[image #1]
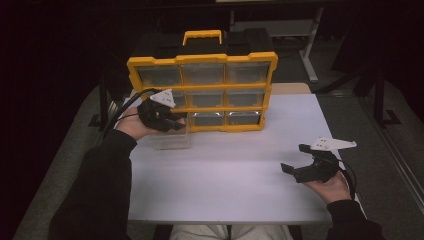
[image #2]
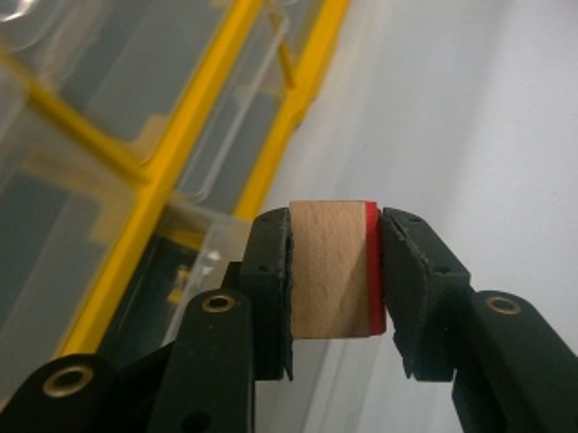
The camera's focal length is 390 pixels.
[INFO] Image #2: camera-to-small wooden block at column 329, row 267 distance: 8.6cm.
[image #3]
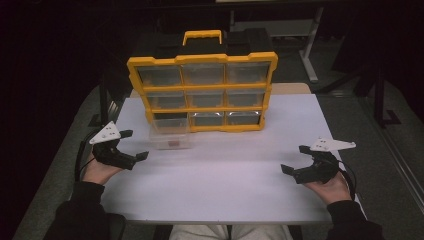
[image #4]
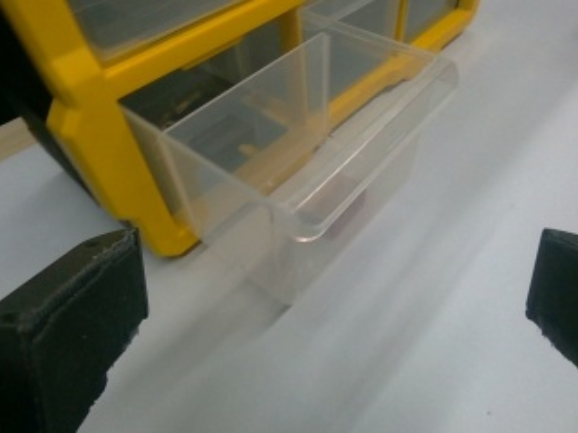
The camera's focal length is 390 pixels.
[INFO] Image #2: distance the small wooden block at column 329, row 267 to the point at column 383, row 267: 1.3cm.
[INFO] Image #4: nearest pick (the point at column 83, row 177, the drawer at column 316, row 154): The point at column 83, row 177.
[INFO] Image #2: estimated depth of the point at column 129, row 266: 15.8cm.
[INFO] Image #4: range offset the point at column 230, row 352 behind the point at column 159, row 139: 4.5cm.
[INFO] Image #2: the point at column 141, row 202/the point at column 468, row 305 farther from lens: The point at column 141, row 202.
